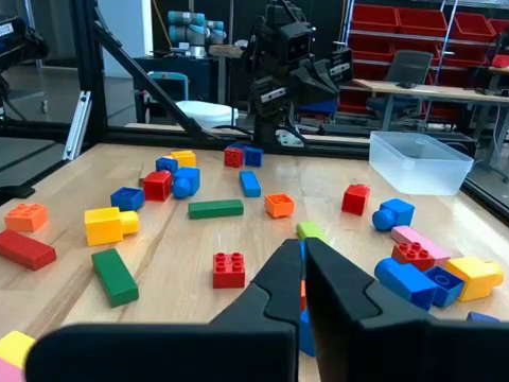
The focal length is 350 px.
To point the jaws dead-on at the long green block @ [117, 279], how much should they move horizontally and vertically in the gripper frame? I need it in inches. To line the gripper up with the long green block @ [117, 279] in its own frame, it should move 6 inches left and 5 inches down.
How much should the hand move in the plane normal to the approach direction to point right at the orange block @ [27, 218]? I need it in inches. To line the gripper up with the orange block @ [27, 218] in its own frame, it should move 11 inches left and 4 inches down.
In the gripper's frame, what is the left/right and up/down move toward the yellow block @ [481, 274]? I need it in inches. The in-plane displacement from the gripper axis to the yellow block @ [481, 274] amounts to 8 inches right and 6 inches down.
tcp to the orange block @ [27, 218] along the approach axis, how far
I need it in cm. The forward distance from the fingertips along the approach axis to the orange block @ [27, 218] is 26 centimeters.
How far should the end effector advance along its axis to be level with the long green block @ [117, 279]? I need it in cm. The gripper's remaining advance to be level with the long green block @ [117, 279] is 17 centimeters.
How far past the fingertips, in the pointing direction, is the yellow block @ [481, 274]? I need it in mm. Ignoring sideways offset, the yellow block @ [481, 274] is ahead of the fingertips along the gripper's axis by 197 millimeters.
